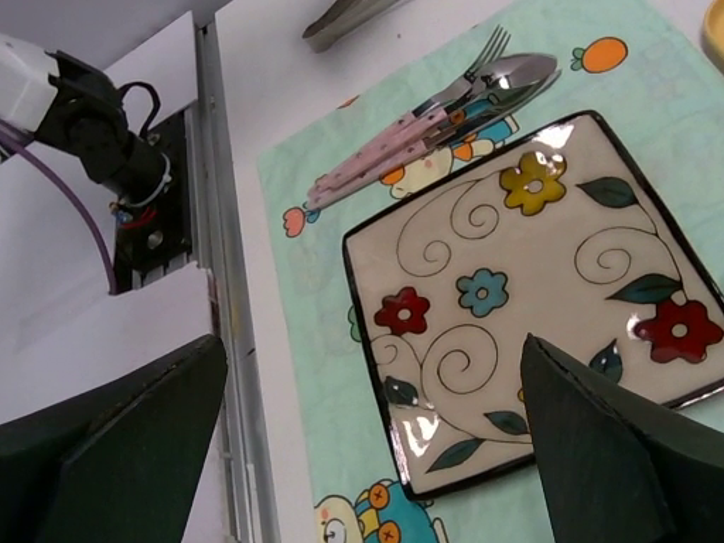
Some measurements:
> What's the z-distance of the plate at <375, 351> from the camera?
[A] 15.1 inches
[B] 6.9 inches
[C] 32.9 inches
A
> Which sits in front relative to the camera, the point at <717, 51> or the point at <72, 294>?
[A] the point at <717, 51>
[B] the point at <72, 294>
A
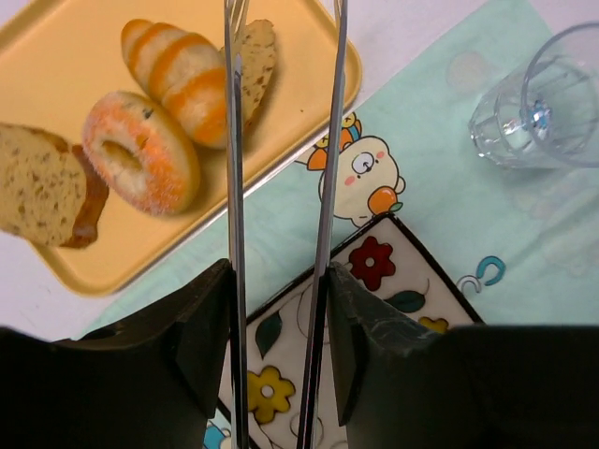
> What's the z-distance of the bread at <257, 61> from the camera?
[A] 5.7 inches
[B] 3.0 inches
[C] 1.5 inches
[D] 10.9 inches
D
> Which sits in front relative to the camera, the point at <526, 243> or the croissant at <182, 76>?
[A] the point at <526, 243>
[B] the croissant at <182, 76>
B
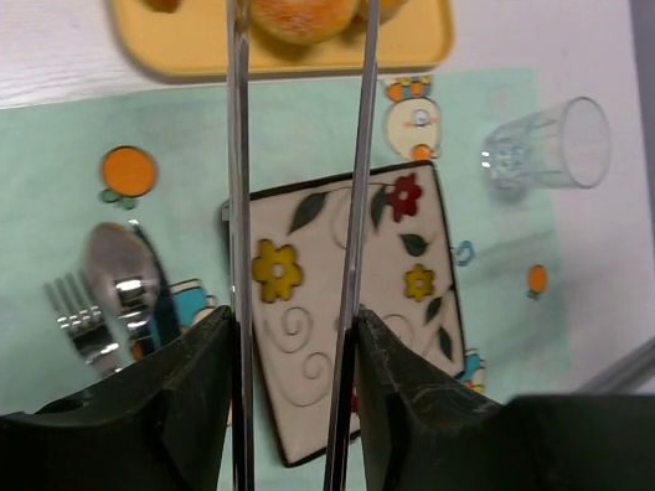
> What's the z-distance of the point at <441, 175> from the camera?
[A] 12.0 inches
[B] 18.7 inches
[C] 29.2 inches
B
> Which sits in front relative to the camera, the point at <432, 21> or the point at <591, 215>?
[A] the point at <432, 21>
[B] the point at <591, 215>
A
